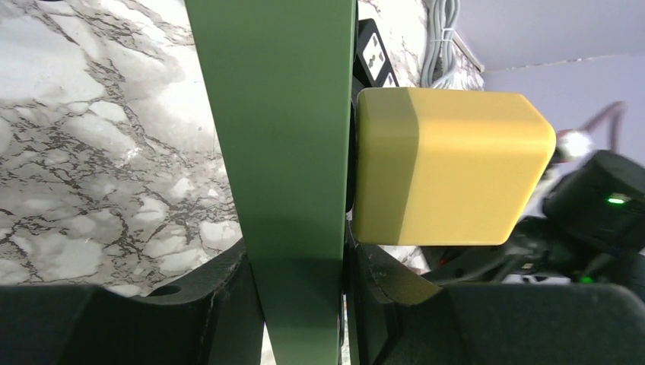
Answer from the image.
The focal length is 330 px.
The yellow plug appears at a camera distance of 72 millimeters.
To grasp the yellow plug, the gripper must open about 44 millimeters.
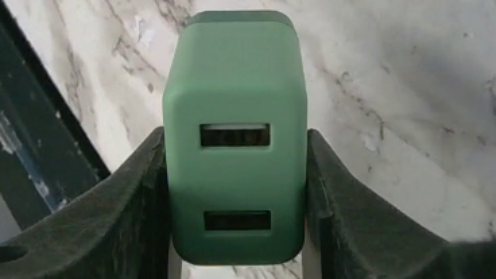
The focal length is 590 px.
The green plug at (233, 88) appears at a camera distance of 106 millimeters.
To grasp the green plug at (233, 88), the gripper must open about 26 millimeters.
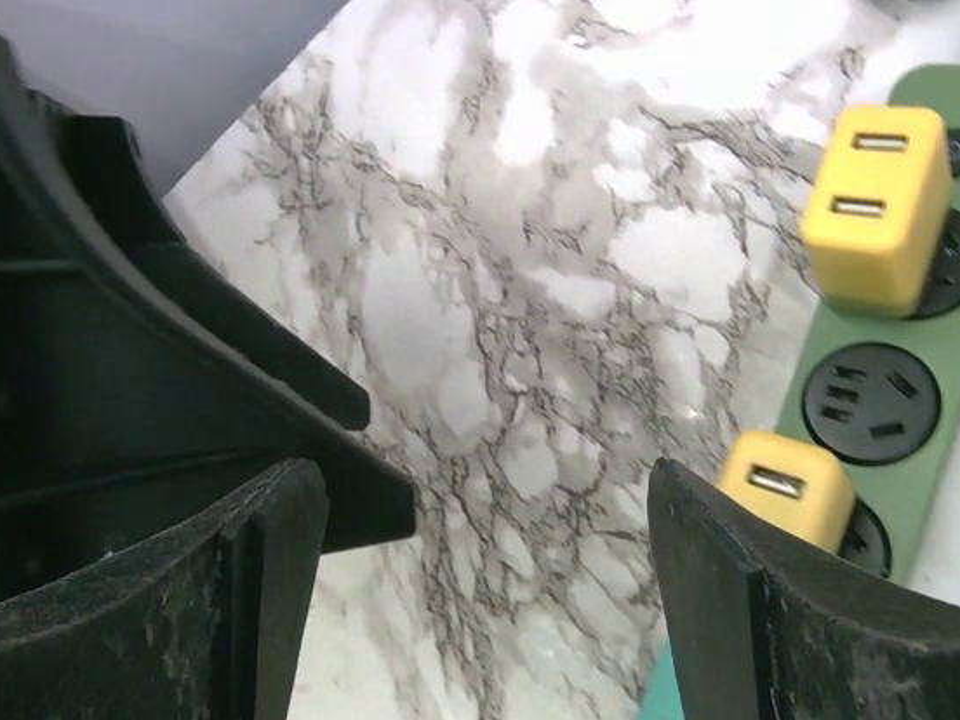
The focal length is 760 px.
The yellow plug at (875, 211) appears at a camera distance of 183 millimeters.
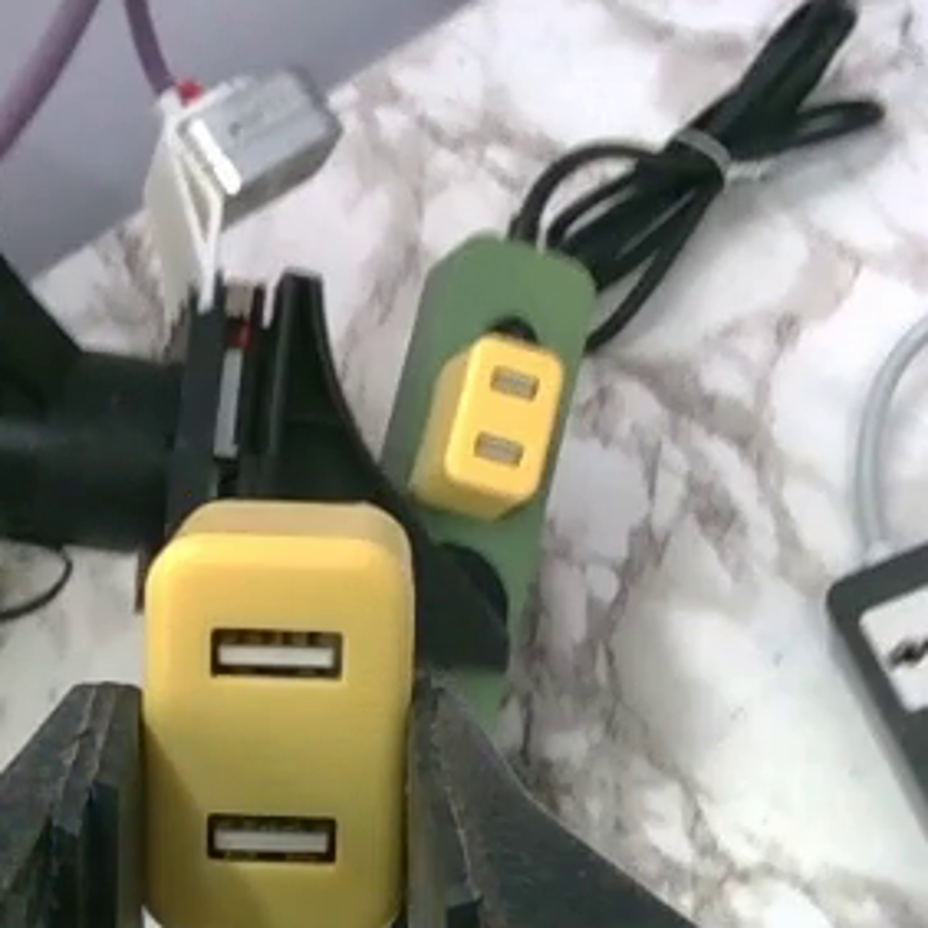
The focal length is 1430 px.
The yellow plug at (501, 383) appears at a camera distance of 369 millimeters.
